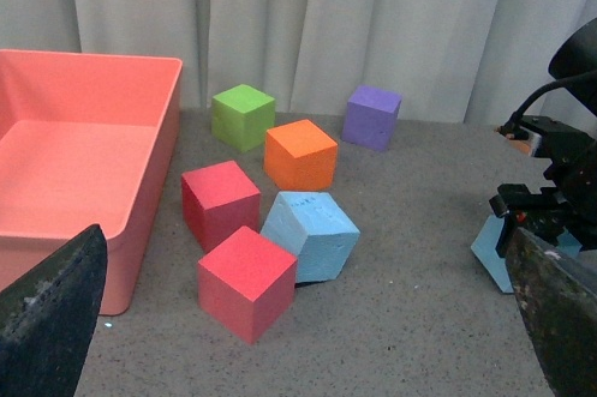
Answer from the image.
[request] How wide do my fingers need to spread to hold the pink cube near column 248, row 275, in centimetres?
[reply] 8.2 centimetres
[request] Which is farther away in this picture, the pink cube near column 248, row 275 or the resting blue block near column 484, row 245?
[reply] The resting blue block
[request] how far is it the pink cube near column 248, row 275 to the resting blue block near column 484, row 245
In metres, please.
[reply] 0.239 metres
